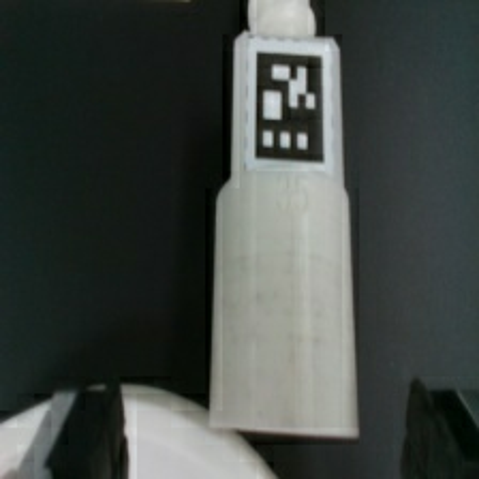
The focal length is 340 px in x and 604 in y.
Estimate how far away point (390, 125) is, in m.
0.134
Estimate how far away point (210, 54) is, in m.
0.133
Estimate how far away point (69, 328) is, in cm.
12.4
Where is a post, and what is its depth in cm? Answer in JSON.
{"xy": [285, 300], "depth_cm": 8.3}
